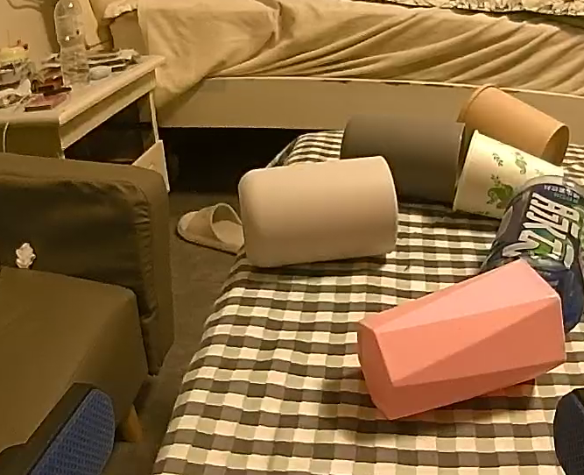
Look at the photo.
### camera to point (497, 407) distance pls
approximately 26.1 centimetres

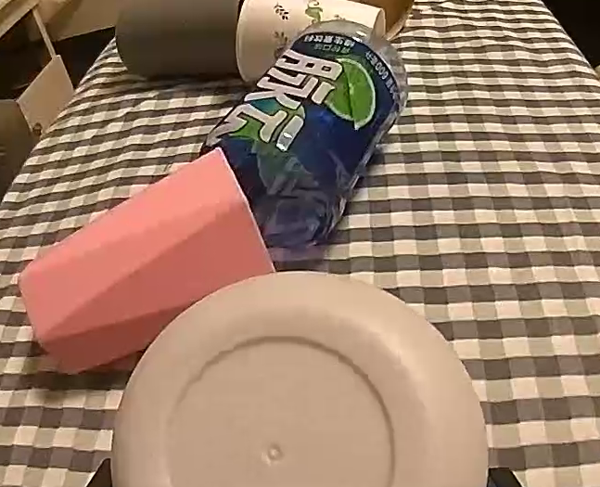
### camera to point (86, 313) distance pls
approximately 20.0 centimetres

